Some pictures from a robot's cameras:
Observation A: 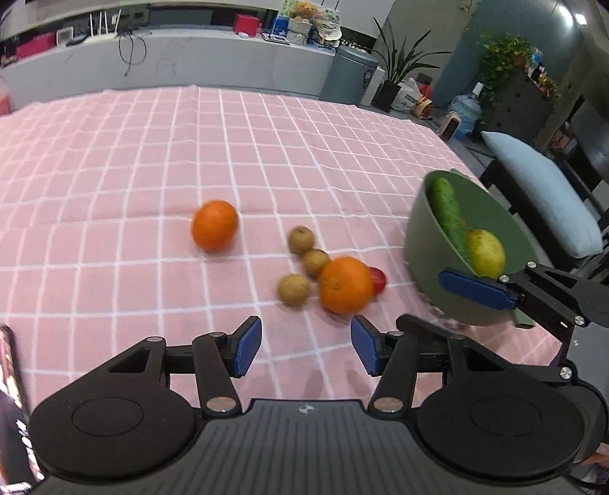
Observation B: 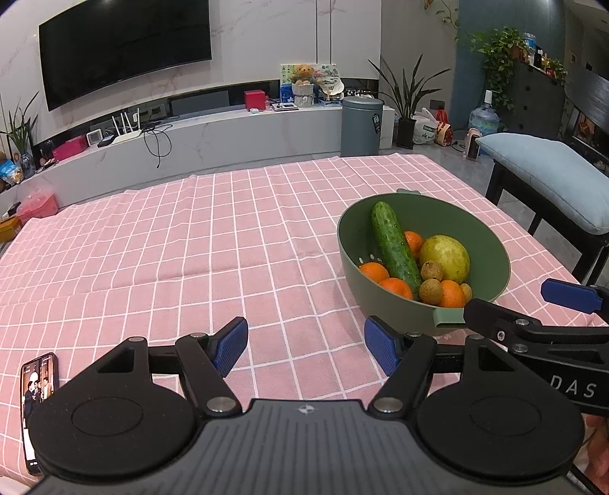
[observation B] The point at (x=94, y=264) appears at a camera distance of thirty-seven centimetres.
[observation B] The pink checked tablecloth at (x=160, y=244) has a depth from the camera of forty-one centimetres.
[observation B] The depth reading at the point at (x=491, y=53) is one hundred sixty-one centimetres.
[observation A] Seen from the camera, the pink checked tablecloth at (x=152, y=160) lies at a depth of twenty-nine centimetres.
